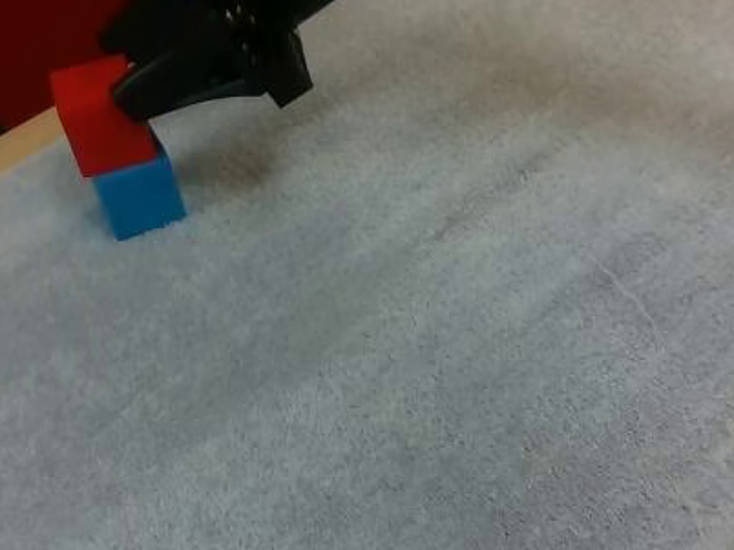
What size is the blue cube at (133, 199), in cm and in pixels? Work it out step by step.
Real size ≈ 3.8 cm
Edge pixels: (105, 210), (175, 184)
Size in the image = √((175 − 105)² + (210 − 184)²) = 75 px
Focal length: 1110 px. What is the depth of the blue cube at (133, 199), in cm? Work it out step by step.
Depth = focal length × real size ÷ size in the image = 1110 × 3.8 ÷ 75 = 56.2 cm
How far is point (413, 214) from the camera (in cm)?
57.4
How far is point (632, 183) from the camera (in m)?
0.575
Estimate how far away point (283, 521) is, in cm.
46.0
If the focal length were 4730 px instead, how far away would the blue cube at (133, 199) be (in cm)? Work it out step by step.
Depth = focal length × real size ÷ size in the image = 4730 × 3.8 ÷ 75 = 239.7 cm
